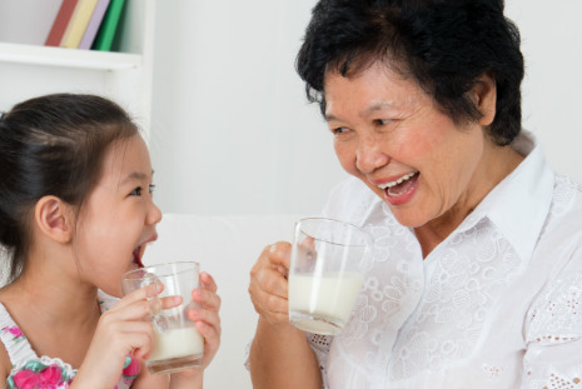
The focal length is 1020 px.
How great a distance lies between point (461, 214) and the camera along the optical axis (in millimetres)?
1442

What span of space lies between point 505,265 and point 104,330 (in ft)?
1.78

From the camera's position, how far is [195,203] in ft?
13.6

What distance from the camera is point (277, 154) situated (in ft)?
13.2

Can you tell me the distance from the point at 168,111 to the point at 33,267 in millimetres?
2772

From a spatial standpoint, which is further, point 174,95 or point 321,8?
point 174,95

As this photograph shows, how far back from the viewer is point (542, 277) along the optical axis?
1306 mm

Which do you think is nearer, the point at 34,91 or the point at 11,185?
the point at 11,185

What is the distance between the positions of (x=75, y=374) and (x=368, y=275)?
18.3 inches

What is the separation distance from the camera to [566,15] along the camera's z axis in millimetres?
2548

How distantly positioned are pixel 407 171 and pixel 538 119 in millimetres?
1403

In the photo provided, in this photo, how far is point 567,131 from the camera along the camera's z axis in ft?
8.29

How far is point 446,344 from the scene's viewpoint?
4.39ft

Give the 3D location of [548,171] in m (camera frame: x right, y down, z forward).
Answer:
(0.35, -0.03, 1.42)

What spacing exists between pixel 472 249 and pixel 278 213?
267cm

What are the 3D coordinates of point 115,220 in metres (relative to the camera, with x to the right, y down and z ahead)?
(-0.23, 0.03, 1.32)

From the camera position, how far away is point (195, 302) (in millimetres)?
1097

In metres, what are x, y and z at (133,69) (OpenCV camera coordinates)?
(-0.57, -0.45, 3.67)

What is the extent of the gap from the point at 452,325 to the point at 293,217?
1396mm

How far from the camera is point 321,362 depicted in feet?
4.92

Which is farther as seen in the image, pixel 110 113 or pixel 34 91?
pixel 34 91
